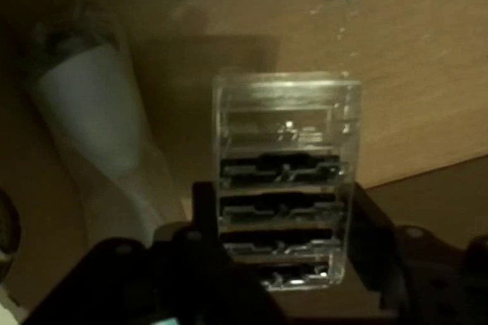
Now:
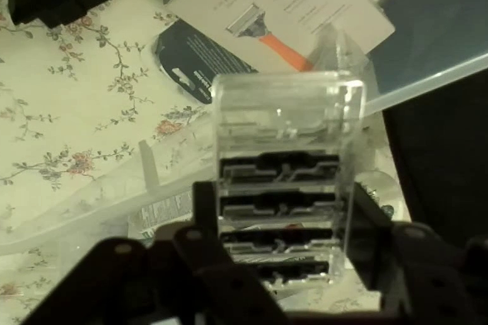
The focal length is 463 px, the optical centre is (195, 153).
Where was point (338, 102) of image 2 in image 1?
moved
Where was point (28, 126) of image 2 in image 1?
out of view
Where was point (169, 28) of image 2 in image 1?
out of view
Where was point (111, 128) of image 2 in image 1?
out of view
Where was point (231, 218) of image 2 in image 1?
moved
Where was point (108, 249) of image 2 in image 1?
on the gripper
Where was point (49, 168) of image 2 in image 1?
out of view
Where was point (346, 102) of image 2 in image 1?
moved
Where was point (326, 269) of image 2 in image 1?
moved
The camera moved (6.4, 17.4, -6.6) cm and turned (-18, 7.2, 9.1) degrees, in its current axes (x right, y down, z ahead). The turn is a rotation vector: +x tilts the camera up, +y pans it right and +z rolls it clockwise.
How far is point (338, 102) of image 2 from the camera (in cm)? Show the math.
Match in image 1: it moved, so can't triangulate
Depth ≈ 14.1 cm
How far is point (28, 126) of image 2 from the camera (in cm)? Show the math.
Match in image 1: out of view, so can't triangulate
Depth ≈ 49.6 cm
